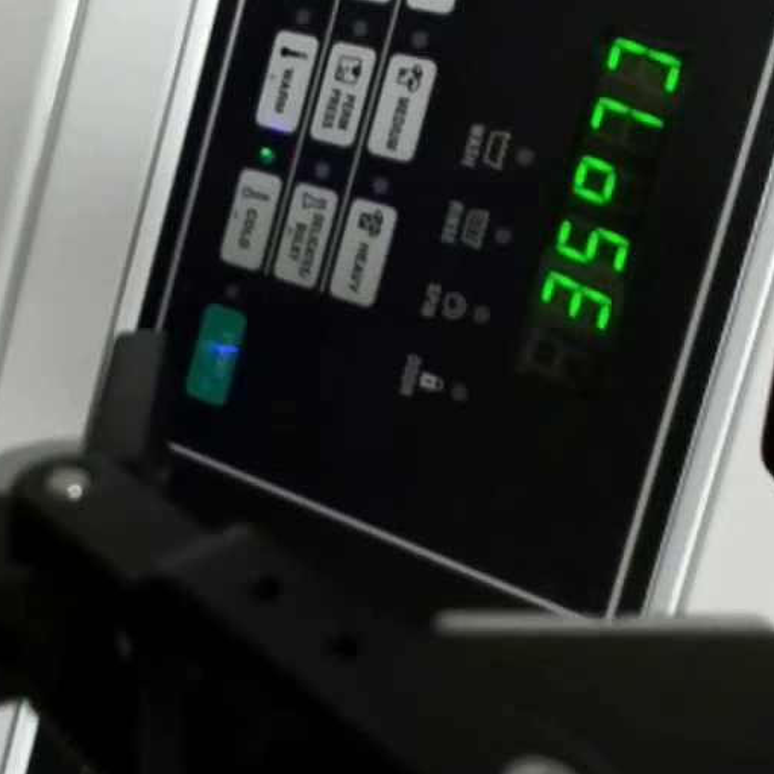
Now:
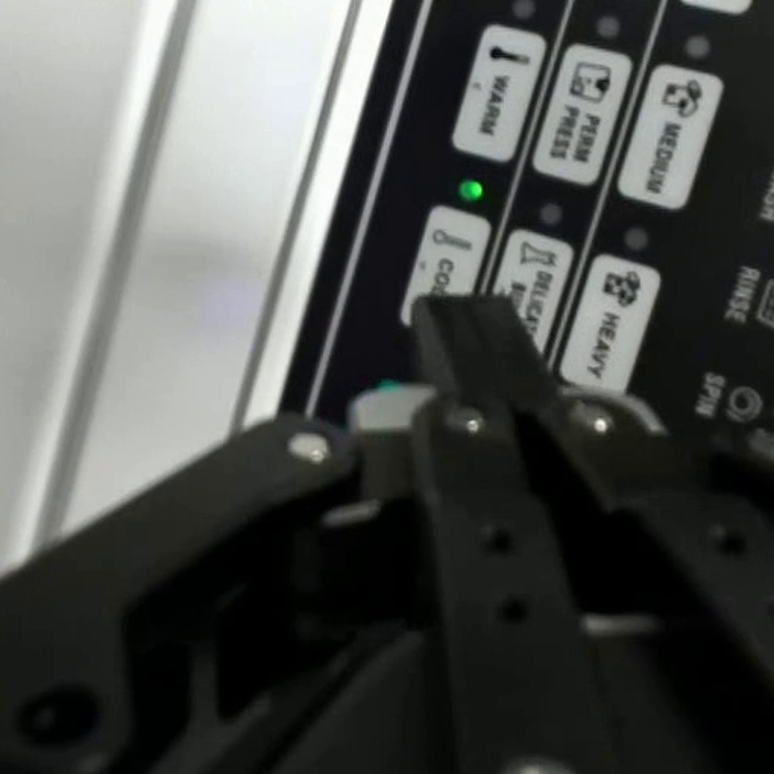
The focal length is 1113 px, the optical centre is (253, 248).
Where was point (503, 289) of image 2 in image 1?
[291, 228]
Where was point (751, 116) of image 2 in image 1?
[457, 88]
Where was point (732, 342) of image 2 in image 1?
[445, 259]
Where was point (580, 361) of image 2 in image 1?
[343, 280]
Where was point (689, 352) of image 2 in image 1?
[416, 269]
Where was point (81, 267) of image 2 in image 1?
[2, 233]
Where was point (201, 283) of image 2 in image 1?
[84, 238]
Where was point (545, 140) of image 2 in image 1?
[318, 114]
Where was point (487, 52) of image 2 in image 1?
[279, 51]
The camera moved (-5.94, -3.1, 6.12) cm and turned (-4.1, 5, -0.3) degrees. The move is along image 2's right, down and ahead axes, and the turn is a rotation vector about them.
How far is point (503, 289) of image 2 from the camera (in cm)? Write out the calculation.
Same point in image 1: (291, 228)
Lens distortion: small
With the camera's turn undone = (291, 228) rotated by (4.1, -5, 0.3) degrees = (194, 148)
Parallax in x = 194 - 503 = -309 px
Pixels from centre = 194 - 253 = -59 px
Depth = (focal length * move right - pixels from centre * move ahead) / parallax = (1113 * (-5.94) - (-59) * 6.12) / (-309) = (-6611.22 - (-361.08)) / (-309) = -6250.14 / (-309) = 20.2 cm
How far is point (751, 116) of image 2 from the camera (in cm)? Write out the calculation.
Same point in image 1: (457, 88)
Lens distortion: small
With the camera's turn undone = (457, 88) rotated by (4.1, -5, 0.3) degrees = (361, 9)
Parallax in x = 361 - 751 = -390 px
Pixels from centre = 361 - 253 = 108 px
Depth = (focal length * move right - pixels from centre * move ahead) / parallax = (1113 * (-5.94) - 108 * 6.12) / (-390) = (-6611.22 - 660.96) / (-390) = -7272.18 / (-390) = 18.6 cm
